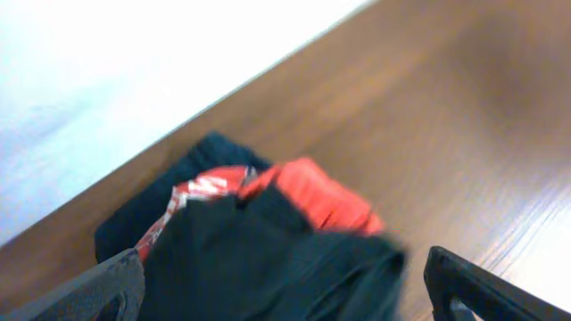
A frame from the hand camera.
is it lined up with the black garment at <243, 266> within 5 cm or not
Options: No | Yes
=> No
